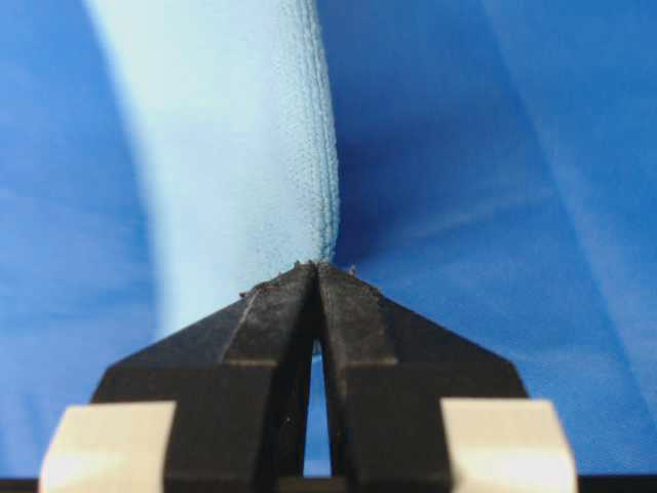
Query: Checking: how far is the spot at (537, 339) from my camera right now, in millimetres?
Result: around 290 mm
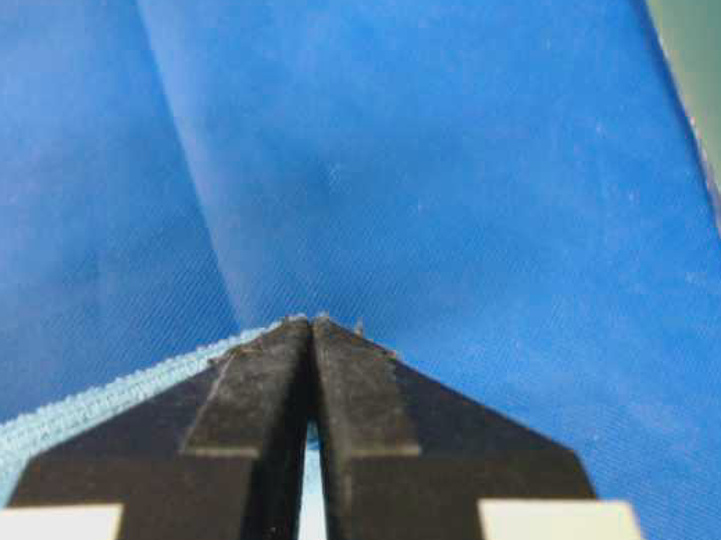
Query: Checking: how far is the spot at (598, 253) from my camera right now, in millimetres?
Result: around 245 mm
